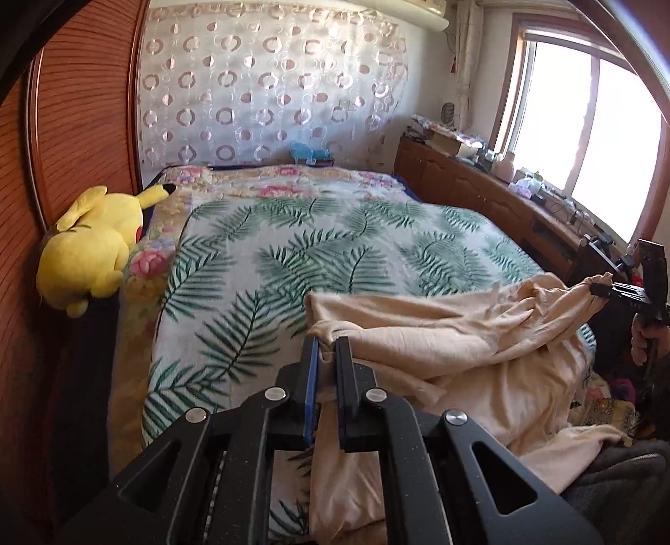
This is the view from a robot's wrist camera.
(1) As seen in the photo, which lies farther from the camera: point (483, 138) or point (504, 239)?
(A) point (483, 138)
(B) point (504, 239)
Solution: (A)
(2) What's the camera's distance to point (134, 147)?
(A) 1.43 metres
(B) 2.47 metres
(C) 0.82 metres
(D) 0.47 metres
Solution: (C)
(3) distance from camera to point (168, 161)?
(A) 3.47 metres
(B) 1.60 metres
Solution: (B)
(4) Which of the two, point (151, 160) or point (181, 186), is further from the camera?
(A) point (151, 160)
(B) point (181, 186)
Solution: (A)
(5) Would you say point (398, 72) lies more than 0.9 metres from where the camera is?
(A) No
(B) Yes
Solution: (B)
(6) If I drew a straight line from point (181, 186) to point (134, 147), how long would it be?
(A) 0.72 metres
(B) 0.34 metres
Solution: (B)
